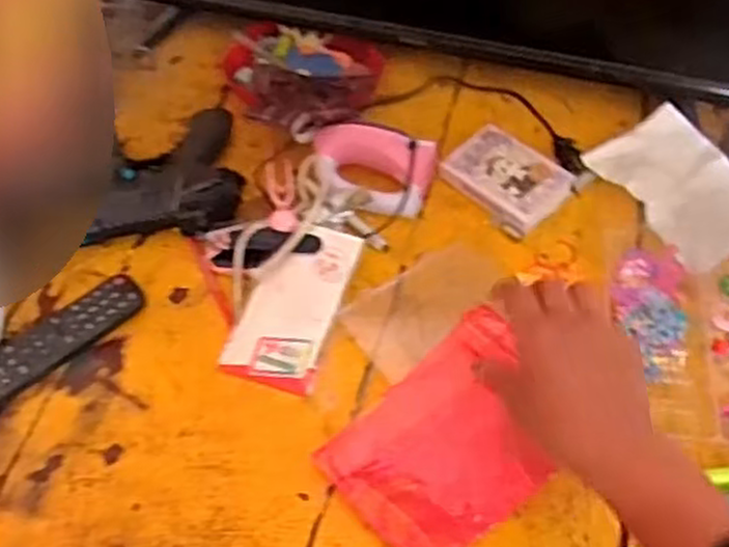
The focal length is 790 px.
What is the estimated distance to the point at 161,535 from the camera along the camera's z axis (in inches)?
23.09

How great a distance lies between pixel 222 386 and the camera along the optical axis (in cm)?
65.4

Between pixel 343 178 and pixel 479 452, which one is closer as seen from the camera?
pixel 479 452

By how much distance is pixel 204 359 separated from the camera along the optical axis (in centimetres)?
67.0

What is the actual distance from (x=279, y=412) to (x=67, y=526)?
0.569 ft

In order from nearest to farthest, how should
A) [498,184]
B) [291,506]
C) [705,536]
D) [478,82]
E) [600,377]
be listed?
[705,536] < [600,377] < [291,506] < [498,184] < [478,82]

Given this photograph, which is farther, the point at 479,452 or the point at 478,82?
the point at 478,82

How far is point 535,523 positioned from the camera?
0.581 meters

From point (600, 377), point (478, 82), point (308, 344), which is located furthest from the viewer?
point (478, 82)

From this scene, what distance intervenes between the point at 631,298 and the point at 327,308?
0.260 meters

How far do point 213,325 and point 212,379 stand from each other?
0.053 metres

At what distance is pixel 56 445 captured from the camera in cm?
63.2

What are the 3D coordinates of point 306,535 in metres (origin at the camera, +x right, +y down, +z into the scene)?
(-0.042, 0.189, 0.584)

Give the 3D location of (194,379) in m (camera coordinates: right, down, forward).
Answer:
(-0.140, 0.087, 0.659)

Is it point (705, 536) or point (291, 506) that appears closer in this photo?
point (705, 536)

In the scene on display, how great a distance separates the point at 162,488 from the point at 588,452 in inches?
12.75

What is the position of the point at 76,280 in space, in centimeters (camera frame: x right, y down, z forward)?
(-26.1, 0.6, 72.4)

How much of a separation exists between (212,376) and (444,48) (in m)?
0.460

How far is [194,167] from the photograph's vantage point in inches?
29.91

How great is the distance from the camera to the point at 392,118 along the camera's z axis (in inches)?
32.64

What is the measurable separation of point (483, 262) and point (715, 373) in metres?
0.213

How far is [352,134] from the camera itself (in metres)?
0.738

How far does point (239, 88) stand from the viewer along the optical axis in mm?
834
